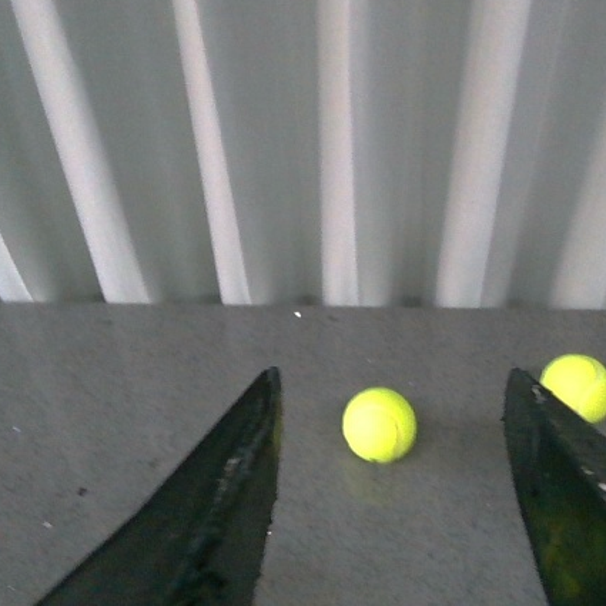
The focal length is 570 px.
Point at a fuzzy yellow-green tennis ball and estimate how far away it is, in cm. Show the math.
Location: (378, 421)
Edge pixels: (379, 388), (379, 462)
Span in pixels = 462 - 388 = 74 px
True span: about 6.7 cm
Depth = focal length * true span / span in pixels = 570 * 6.7 / 74 = 51.6 cm
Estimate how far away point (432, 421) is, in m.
0.58
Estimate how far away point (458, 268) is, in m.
0.70
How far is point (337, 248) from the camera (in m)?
0.69
